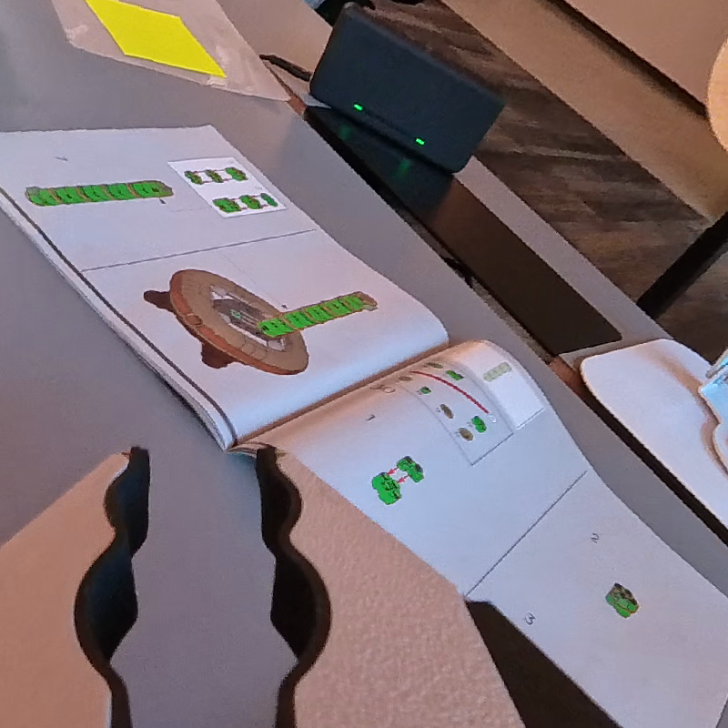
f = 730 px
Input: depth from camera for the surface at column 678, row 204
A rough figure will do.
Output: I'd estimate 458 cm.
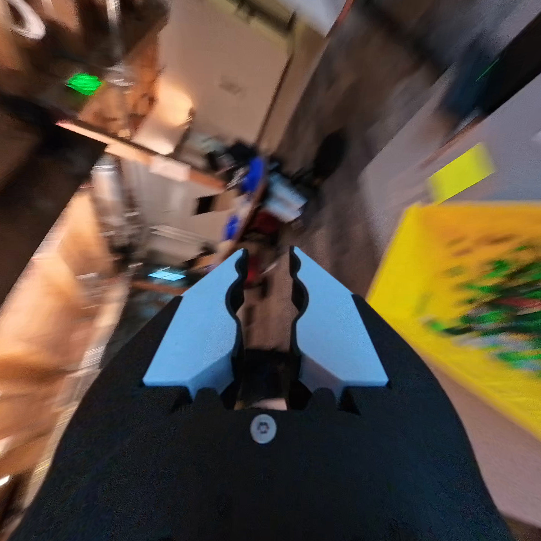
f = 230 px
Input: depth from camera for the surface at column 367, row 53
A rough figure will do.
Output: I'd estimate 230 cm.
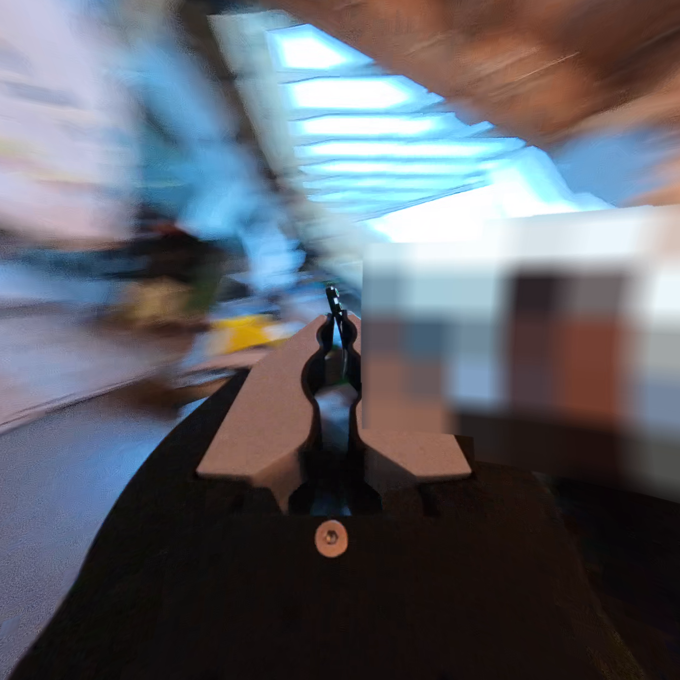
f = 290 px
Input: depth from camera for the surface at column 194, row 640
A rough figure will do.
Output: I'd estimate 4 cm.
